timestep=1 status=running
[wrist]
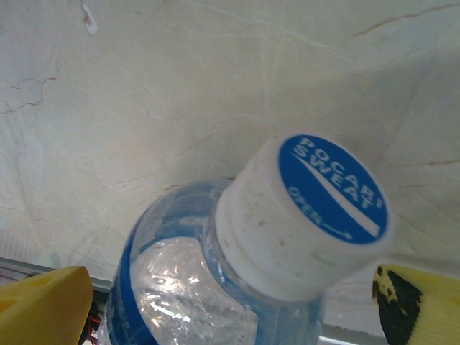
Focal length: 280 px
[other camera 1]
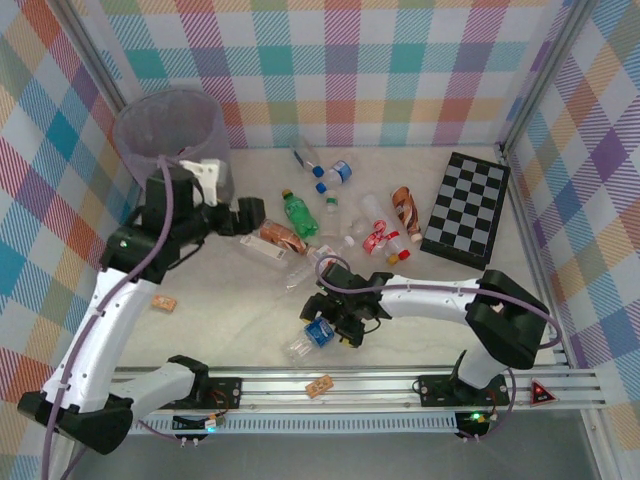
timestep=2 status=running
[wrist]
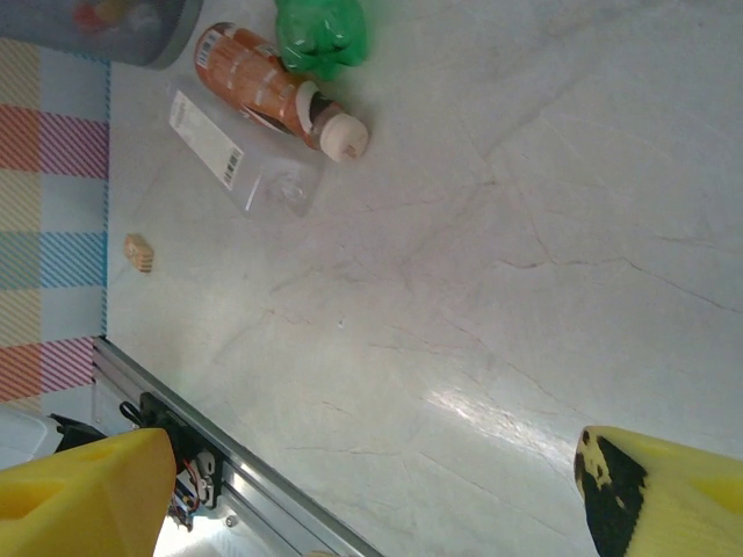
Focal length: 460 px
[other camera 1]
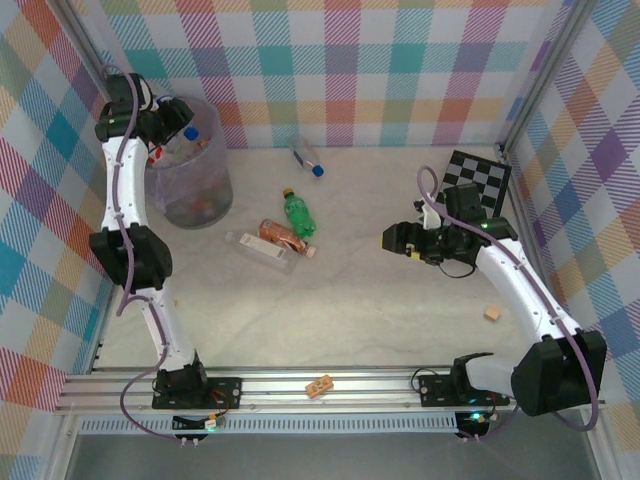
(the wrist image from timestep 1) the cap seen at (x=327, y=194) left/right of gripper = right
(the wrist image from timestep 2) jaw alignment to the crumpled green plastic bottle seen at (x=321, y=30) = left by 1.2 inches, then up by 3.5 inches
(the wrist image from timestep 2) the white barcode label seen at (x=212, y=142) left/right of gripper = left
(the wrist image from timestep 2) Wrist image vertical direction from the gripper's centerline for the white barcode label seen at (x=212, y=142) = up
